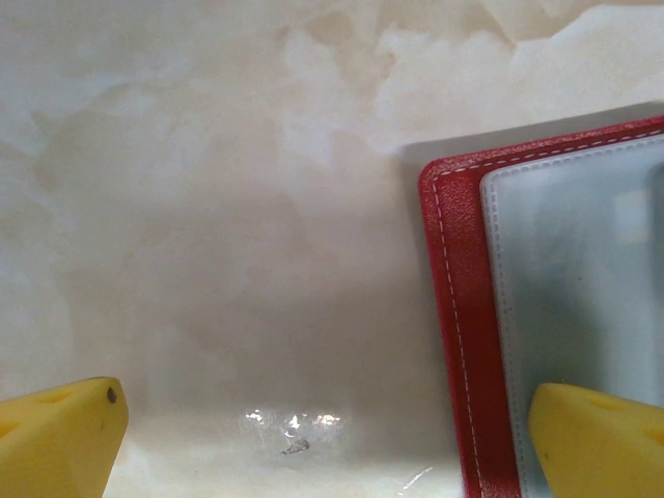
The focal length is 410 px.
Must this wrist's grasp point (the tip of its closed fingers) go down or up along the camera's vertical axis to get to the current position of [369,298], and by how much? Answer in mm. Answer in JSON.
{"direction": "up", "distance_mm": 23}

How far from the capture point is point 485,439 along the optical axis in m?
0.10

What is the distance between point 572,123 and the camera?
0.301ft

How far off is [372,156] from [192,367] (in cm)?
6.9

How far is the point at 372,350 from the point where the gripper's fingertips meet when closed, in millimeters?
17

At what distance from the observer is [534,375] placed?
94mm

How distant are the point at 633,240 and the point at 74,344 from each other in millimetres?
137

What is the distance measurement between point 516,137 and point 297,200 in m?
0.05

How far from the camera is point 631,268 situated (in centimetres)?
8.9

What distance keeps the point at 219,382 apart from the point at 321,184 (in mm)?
56

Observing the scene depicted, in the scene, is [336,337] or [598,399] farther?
[336,337]

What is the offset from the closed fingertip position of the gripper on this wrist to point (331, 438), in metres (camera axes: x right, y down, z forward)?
(0.001, 0.013, 0.011)

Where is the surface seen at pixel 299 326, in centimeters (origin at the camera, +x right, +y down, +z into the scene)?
(-0.6, 1.8, 10.1)

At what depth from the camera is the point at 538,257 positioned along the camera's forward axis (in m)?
0.09

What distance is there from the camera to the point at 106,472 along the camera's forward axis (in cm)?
8.7

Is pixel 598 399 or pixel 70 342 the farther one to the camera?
pixel 70 342

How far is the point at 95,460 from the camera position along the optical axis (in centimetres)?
8.3

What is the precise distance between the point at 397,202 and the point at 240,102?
0.04m

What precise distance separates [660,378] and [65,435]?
12.6 centimetres

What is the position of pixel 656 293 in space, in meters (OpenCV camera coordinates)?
(0.074, 0.009, 0.090)

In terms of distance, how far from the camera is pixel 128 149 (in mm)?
98

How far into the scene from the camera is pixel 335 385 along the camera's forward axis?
0.10 metres

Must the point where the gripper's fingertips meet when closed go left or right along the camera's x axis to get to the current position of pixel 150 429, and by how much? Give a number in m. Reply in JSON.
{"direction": "left", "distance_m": 0.047}

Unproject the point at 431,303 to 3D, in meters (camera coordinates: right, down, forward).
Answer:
(0.026, 0.012, 0.099)
